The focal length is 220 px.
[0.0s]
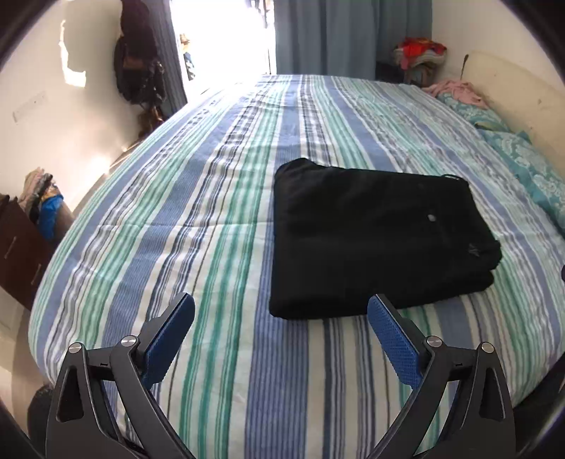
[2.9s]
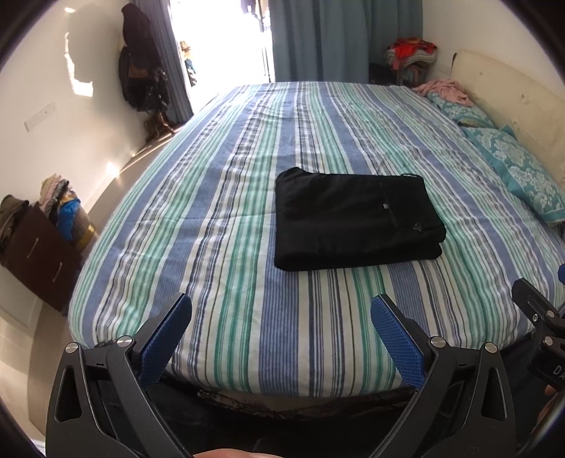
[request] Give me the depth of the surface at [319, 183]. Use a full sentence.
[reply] The picture puts the surface at [319, 183] at a depth of 43.8 centimetres.
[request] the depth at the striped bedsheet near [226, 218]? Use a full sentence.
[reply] The striped bedsheet near [226, 218] sits 46.6 centimetres from the camera.
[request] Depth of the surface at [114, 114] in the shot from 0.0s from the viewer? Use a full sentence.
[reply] The surface at [114, 114] in the shot from 0.0s is at a depth of 147.9 centimetres.
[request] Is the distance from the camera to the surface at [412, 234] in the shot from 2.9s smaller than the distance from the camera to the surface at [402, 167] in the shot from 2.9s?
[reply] yes
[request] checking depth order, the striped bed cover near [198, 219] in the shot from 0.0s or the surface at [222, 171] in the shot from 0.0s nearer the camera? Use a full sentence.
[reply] In the comparison between the striped bed cover near [198, 219] in the shot from 0.0s and the surface at [222, 171] in the shot from 0.0s, the closer to the camera is the striped bed cover near [198, 219] in the shot from 0.0s.
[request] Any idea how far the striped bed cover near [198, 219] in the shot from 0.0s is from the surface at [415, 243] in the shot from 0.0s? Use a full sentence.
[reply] The Euclidean distance from the striped bed cover near [198, 219] in the shot from 0.0s to the surface at [415, 243] in the shot from 0.0s measures 31.3 centimetres.
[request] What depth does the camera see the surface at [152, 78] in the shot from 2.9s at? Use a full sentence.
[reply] The surface at [152, 78] in the shot from 2.9s has a depth from the camera of 150.9 centimetres.
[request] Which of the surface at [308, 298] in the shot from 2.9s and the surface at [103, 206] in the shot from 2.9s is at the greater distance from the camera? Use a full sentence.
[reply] Seen from the camera, of the surface at [308, 298] in the shot from 2.9s and the surface at [103, 206] in the shot from 2.9s the further one is the surface at [103, 206] in the shot from 2.9s.
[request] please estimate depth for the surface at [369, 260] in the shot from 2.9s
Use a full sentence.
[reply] The surface at [369, 260] in the shot from 2.9s lies at roughly 33.4 centimetres from the camera.
